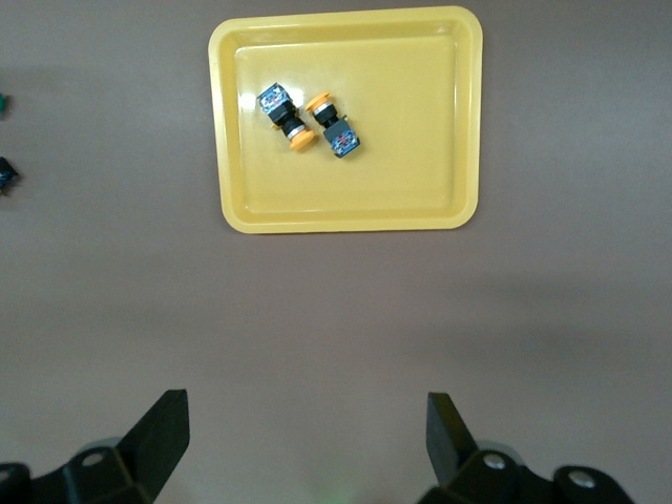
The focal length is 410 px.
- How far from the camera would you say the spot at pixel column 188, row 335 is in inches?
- 23.8 inches.
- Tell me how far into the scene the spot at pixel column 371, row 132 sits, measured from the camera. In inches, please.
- 21.0 inches.
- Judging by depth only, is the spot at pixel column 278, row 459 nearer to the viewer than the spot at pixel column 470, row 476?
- No.
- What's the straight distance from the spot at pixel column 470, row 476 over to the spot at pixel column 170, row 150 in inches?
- 22.1 inches.
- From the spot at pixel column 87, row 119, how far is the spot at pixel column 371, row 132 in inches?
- 15.3 inches.
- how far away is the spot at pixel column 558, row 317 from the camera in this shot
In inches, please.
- 22.1 inches.
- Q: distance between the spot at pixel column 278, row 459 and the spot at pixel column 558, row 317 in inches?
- 18.4 inches.
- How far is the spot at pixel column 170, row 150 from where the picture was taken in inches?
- 21.9 inches.
